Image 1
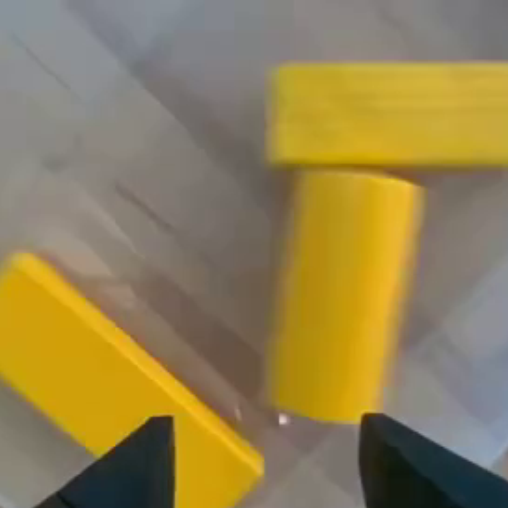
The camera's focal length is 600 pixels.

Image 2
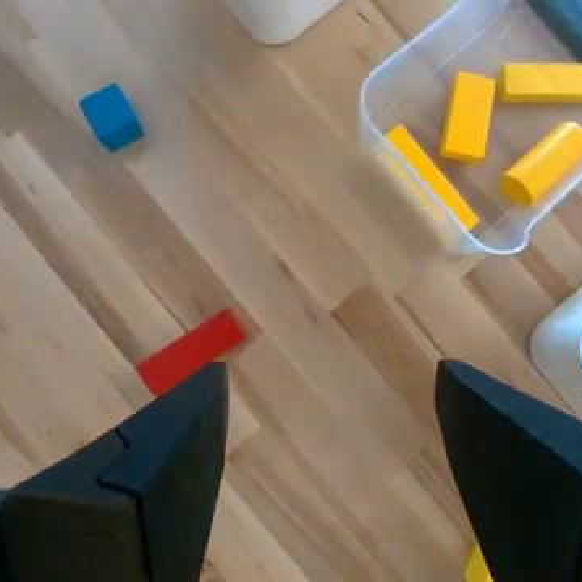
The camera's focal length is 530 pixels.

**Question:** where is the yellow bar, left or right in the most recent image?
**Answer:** Right

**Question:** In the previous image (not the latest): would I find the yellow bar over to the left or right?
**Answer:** Left

